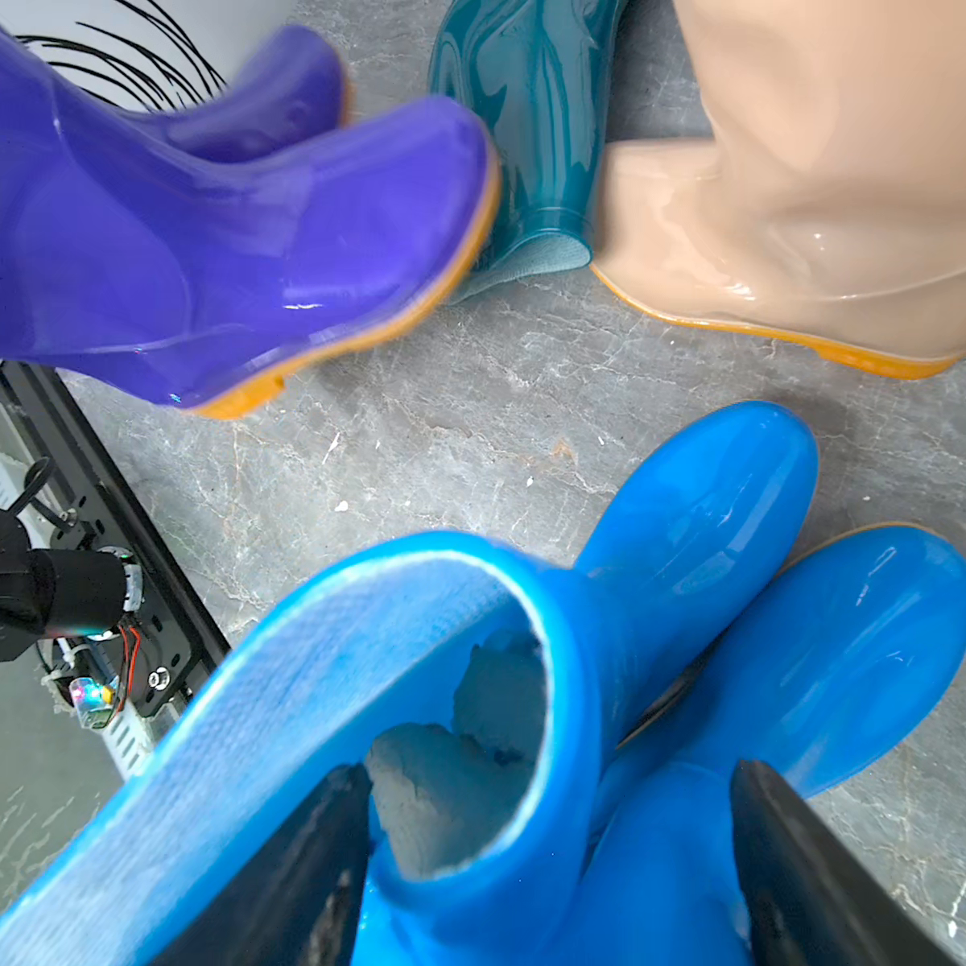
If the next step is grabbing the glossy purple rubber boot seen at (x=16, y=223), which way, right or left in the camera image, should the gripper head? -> Left
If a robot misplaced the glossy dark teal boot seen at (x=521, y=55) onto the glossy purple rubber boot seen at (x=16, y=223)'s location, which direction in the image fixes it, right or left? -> Right
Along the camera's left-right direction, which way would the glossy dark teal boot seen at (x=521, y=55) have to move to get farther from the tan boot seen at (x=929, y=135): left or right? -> Left
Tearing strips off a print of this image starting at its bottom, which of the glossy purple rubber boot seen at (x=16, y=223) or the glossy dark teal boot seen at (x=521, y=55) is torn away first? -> The glossy purple rubber boot
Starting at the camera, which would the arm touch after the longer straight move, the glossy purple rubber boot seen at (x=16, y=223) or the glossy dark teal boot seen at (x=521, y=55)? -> The glossy dark teal boot
